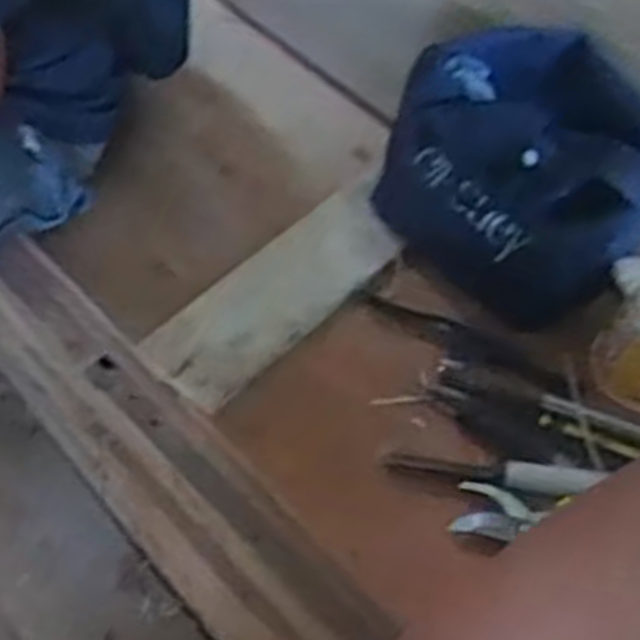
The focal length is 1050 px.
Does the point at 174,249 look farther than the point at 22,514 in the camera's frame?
No

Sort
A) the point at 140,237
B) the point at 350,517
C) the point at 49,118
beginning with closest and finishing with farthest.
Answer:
the point at 350,517 → the point at 49,118 → the point at 140,237

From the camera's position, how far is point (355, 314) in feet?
2.97

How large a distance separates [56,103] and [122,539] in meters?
0.44

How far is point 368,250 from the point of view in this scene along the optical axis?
0.93 metres

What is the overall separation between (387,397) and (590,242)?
0.645 ft

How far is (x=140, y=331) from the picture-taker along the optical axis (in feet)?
2.98

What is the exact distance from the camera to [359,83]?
40.34 inches

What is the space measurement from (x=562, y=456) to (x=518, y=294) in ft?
0.48

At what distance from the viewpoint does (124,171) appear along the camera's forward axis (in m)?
0.96

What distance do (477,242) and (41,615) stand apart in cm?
55.2

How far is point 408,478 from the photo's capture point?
0.81 m

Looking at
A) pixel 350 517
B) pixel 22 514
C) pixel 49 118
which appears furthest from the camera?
pixel 22 514

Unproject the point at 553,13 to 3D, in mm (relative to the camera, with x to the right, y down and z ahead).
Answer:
(183, -240, 854)

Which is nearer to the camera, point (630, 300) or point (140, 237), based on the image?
point (630, 300)

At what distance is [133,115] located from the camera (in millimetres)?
964

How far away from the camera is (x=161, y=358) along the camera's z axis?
0.85 meters

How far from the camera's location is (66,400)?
0.99 m

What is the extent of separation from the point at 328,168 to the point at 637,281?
34.5 cm

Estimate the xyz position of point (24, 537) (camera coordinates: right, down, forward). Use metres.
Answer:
(-0.303, 0.223, 1.055)

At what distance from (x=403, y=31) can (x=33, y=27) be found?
13.78 inches

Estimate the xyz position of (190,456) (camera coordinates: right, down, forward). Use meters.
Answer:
(-0.109, 0.115, 0.878)

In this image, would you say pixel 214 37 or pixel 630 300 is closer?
pixel 630 300
